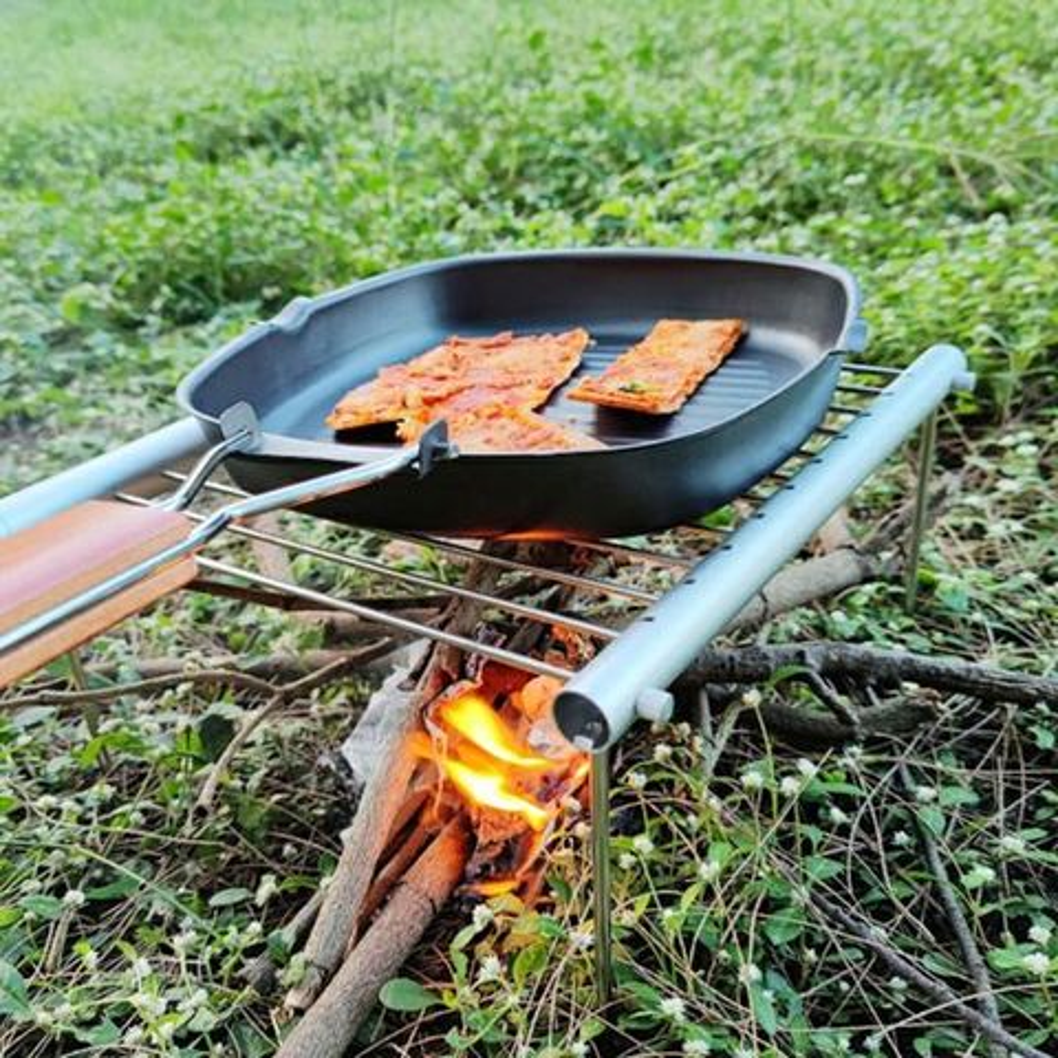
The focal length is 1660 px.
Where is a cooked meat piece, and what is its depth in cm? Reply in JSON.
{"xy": [461, 378], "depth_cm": 64.8}
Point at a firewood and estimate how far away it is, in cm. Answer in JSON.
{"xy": [386, 792], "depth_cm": 57.6}
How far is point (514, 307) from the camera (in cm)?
72.2
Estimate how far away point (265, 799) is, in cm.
64.0
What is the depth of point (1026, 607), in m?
0.705
